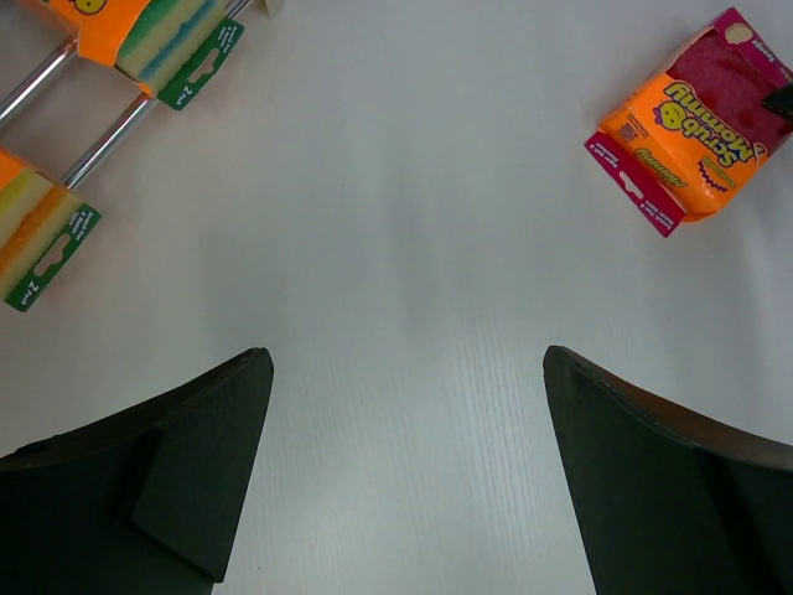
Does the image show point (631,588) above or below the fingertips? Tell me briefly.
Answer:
Point (631,588) appears below the fingertips in the image.
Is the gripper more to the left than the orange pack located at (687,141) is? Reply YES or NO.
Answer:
YES
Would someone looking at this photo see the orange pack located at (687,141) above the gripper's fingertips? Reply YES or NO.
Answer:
YES.
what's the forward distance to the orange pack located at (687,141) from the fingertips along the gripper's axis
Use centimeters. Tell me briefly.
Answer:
23.2 cm along the approach axis.
